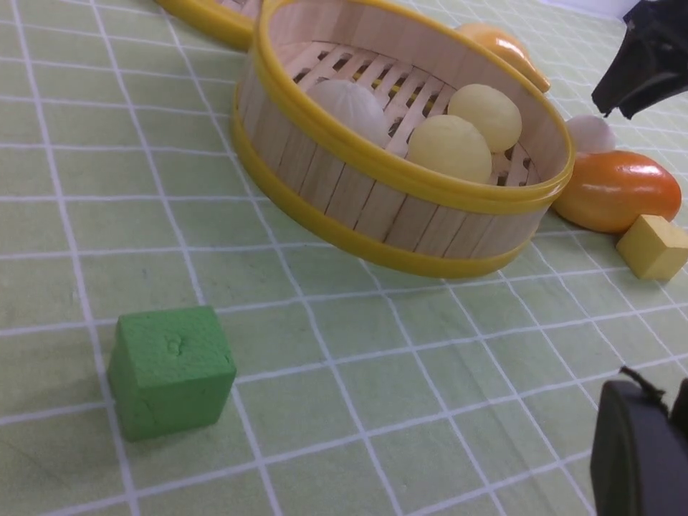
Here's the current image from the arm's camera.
Query: Which side of the green cube at 173,366, right or left from the camera's view, is nearer to the yellow bun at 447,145 for a hand to reach in?
a) right
b) left
Result: a
Query: From the camera's view, which side of the green cube at 173,366 should you push, left or right, to slide it toward the yellow bun?
a) right
b) left
Result: b
Query: If this picture were rotated 90 degrees counterclockwise, which of the green cube at 173,366 or the yellow bun would be further left?
a) the yellow bun
b) the green cube
Result: a
Query: Is the claim 'the green cube at 173,366 is nearer the camera than the yellow bun' true?
a) yes
b) no
Result: a
Query: If a sensor reports each object's distance from the lens in meters, which reading would be higher, the yellow bun or the green cube at 173,366?
a) the green cube
b) the yellow bun
Result: b
